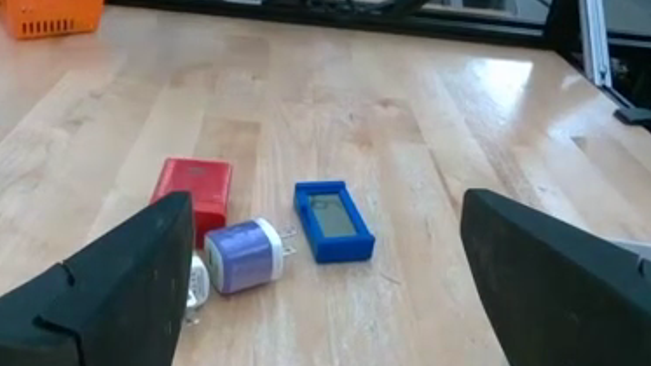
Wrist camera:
Is the red block located at (189, 175) less than 13 centimetres away from the gripper tips or not?
No.
